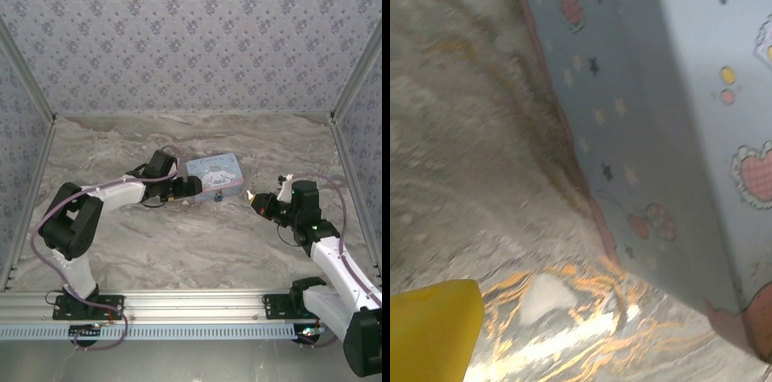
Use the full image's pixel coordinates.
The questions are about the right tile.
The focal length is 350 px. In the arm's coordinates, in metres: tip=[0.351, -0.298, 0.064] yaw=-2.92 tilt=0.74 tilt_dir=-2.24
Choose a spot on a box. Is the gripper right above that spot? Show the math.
Box: at (707, 113)
Where the gripper would land: (565, 256)
Offset right in the picture ≈ -0.003 m
Offset up in the picture ≈ 0.046 m
Picture right, in the arm's axes = (cos(yaw), sin(yaw)) = (cos(-2.92), sin(-2.92)) = (-0.976, -0.220)
Picture up, in the arm's axes = (-sin(yaw), cos(yaw)) = (0.220, -0.976)
Move = offset right * picture right + offset up * picture up = -0.003 * (-0.976, -0.220) + 0.046 * (0.220, -0.976) = (0.013, -0.044) m
New position = tip + move = (0.351, -0.298) + (0.013, -0.044) = (0.364, -0.342) m
Distance to move = sqrt(0.013^2 + (-0.044)^2) = 0.046 m
Lined up (within 0.02 m)? 0.046 >= 0.02, so no
